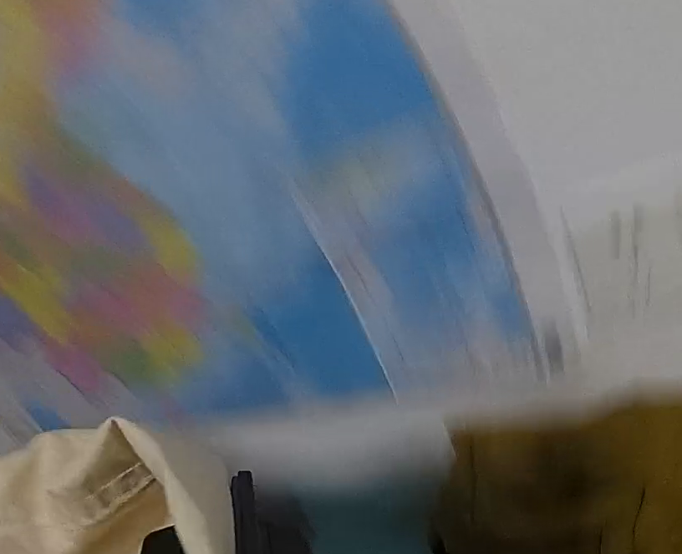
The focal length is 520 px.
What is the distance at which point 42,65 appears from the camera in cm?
35.7

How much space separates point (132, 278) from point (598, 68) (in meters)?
0.418

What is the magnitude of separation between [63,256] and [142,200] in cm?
14.4

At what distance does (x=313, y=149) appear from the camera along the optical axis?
333 millimetres

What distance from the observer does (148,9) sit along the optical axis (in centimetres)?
31.2

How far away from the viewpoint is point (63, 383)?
60.6 centimetres

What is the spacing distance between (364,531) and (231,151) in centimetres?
36.7

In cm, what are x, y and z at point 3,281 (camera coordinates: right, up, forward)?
(-40.9, 0.9, 53.3)

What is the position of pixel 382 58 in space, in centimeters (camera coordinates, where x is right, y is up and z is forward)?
(3.0, 13.3, 29.2)

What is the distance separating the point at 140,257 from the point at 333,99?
23.3 cm

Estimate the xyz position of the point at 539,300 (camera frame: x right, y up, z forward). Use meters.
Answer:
(0.134, -0.011, 0.328)

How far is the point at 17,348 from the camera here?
0.607 meters

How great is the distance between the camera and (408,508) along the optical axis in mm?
435

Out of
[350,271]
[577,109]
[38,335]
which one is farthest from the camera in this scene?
[38,335]

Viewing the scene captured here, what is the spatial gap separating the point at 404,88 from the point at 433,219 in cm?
8.5

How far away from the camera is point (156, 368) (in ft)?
1.672

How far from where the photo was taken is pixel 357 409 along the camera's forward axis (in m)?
0.434

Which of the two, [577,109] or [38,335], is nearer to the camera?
[577,109]

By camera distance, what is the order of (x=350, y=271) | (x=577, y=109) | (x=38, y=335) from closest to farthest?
(x=577, y=109) → (x=350, y=271) → (x=38, y=335)

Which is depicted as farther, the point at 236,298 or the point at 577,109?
the point at 236,298

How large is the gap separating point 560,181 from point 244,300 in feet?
0.856

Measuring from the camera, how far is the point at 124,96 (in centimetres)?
35.3
